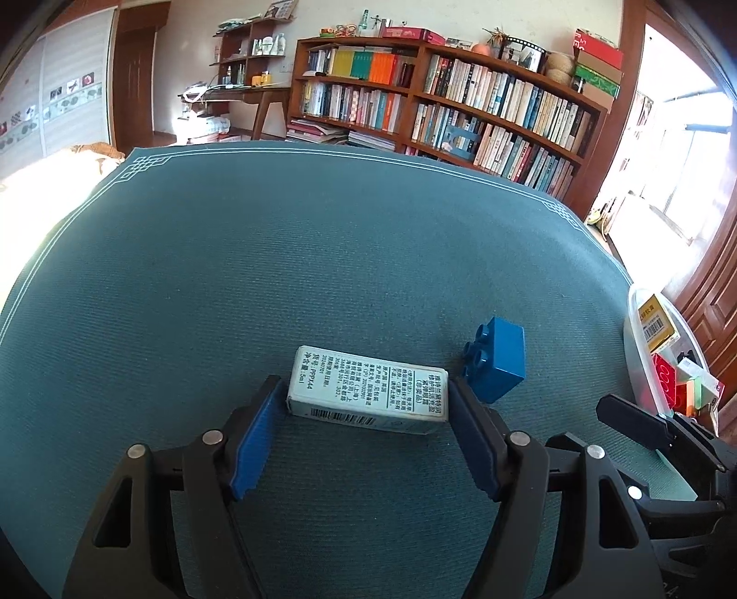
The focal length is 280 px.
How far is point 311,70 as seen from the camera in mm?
1216

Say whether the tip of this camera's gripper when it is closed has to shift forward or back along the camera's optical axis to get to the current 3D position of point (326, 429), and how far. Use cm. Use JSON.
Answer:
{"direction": "back", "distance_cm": 1.9}

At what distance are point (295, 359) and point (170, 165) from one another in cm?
33.2

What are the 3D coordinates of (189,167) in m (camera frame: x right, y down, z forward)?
(-0.207, -0.166, 0.259)

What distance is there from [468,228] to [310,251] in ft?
0.504

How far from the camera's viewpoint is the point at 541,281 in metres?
0.217

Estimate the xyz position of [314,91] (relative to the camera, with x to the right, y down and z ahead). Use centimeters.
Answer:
(-28.8, -125.9, 128.1)

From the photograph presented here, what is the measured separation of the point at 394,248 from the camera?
0.204m

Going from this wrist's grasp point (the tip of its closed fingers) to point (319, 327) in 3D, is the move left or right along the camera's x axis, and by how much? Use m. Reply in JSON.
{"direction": "left", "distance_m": 0.023}

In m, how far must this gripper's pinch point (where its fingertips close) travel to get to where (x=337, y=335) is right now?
0.028

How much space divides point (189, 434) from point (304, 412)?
5.3 centimetres

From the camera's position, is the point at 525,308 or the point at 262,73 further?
the point at 262,73

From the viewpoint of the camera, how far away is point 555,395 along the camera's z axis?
140 millimetres

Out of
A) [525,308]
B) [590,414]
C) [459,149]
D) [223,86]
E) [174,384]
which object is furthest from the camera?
[223,86]

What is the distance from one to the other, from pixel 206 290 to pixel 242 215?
0.274 ft

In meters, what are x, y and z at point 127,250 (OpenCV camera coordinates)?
(-0.181, -0.044, 0.158)

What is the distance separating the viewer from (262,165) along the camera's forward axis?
277 millimetres

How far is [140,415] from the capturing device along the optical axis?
0.305ft

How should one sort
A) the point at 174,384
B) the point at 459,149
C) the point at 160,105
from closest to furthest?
the point at 174,384, the point at 459,149, the point at 160,105

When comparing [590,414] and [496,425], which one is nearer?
[496,425]

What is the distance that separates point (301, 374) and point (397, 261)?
0.118 m

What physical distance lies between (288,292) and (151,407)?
9.8 cm

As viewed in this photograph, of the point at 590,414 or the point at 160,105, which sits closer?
the point at 590,414

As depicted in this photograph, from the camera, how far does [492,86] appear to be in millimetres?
822

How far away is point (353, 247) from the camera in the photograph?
196mm

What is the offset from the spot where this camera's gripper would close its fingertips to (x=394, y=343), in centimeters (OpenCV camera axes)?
(1.7, -1.6, 1.7)

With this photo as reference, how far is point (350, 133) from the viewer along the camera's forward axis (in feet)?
4.251
